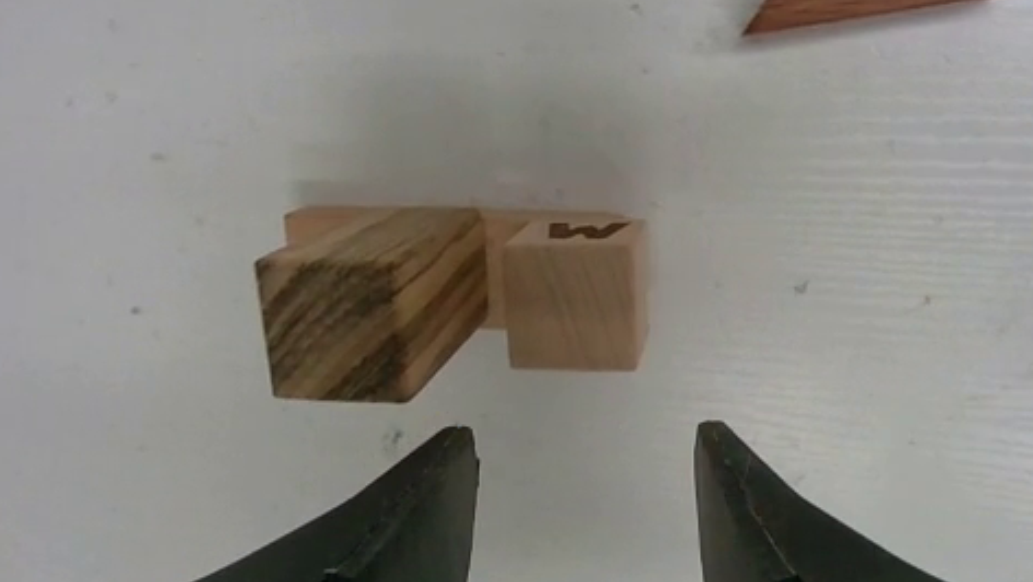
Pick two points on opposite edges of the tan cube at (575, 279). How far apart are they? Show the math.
True size ≈ 3.6 cm
Endpoints: (575, 219), (575, 368)
Size in the image = 368 - 219 = 149 px
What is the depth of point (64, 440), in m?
0.28
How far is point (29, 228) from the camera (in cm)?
25.5
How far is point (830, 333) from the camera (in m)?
0.23
